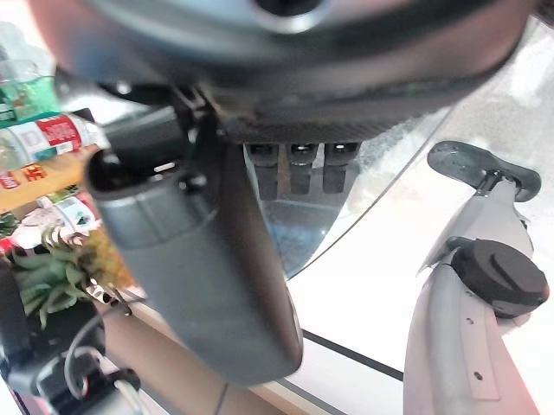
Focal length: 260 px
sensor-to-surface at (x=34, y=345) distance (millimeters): 236
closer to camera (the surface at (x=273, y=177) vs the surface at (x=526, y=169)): surface at (x=273, y=177)
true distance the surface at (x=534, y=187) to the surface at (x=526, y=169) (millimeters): 39
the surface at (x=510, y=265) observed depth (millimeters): 256
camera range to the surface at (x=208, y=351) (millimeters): 71
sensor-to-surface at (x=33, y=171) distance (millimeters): 408
